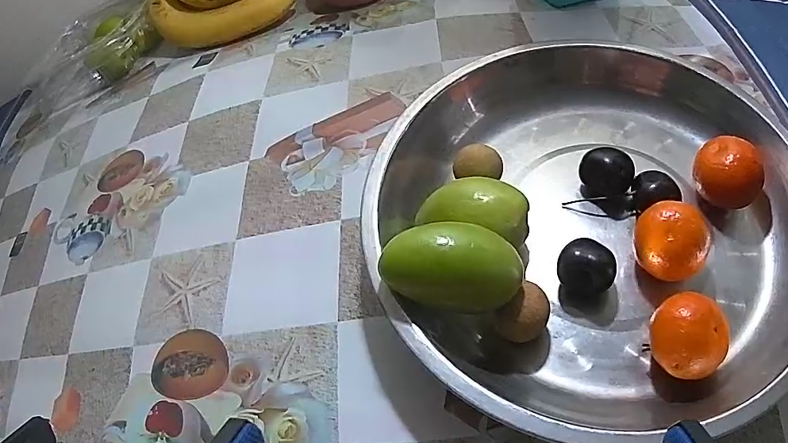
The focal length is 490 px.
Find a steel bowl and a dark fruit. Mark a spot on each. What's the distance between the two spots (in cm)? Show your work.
Steel bowl: pixel (587, 387), depth ≈ 20.0 cm
Dark fruit: pixel (587, 265), depth ≈ 20.6 cm
Gap across the image ≈ 5.2 cm
Depth gap = 20.6 - 20.0 = 0.6 cm
Distance = √(gap across the image² + depth gap²) = √(5.2² + 0.6²) = 5.2 cm
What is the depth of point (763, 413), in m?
0.15
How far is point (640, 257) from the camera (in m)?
0.21
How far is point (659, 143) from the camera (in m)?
0.26
